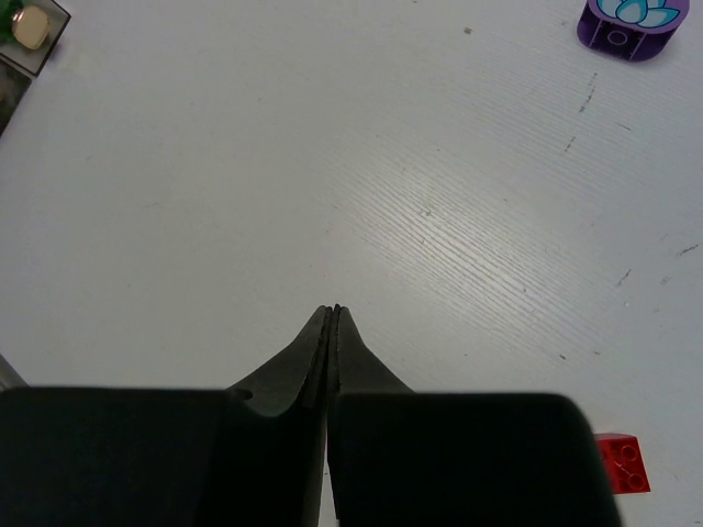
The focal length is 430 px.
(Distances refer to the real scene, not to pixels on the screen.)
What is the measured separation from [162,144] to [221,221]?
10.6cm

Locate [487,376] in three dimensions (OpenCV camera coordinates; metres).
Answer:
(0.096, 0.075, 0.305)

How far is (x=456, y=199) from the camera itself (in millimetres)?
331

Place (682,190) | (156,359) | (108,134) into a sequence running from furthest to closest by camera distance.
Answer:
(108,134) → (156,359) → (682,190)

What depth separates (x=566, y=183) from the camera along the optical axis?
314 mm

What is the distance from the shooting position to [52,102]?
1.489 feet

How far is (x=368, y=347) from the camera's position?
12.94 inches

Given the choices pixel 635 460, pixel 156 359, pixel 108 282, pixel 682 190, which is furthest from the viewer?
pixel 108 282

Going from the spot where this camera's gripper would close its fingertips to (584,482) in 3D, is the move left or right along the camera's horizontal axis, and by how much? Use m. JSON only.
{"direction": "right", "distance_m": 0.023}

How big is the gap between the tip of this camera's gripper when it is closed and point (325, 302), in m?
0.19

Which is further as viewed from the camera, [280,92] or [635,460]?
[280,92]

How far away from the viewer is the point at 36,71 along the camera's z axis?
464 millimetres

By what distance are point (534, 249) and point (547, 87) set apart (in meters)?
0.13

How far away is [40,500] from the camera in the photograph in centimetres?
2.9

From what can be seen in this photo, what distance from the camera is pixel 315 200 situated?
0.36m

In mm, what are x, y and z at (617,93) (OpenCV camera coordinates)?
(197, -131, 315)

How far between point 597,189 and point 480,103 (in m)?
0.11

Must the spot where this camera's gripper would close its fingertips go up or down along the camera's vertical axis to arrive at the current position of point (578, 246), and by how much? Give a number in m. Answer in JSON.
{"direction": "up", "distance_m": 0.033}

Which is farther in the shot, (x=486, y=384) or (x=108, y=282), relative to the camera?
(x=108, y=282)

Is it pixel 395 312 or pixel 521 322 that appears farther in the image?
pixel 395 312

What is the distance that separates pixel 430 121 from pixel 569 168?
0.11m

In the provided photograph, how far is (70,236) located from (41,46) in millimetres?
217

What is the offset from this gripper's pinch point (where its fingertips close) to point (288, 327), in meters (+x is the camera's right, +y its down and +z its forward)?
(-0.045, 0.030, 0.197)

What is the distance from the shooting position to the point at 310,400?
0.07 m

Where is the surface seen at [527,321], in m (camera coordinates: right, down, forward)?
(0.125, 0.036, 0.304)

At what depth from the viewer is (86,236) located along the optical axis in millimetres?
413

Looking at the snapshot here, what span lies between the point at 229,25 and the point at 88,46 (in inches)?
6.60
